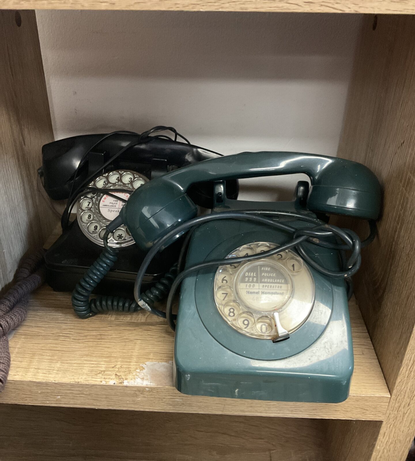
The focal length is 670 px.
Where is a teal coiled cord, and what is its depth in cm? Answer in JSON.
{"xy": [113, 301], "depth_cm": 59.4}
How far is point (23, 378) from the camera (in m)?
0.535
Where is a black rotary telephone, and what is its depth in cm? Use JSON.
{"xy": [105, 198], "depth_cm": 62.7}
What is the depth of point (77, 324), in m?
0.594
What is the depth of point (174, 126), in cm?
69.1
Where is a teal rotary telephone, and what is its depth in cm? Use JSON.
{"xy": [252, 276], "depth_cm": 53.6}
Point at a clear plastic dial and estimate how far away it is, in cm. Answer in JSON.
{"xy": [264, 291], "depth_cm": 52.8}
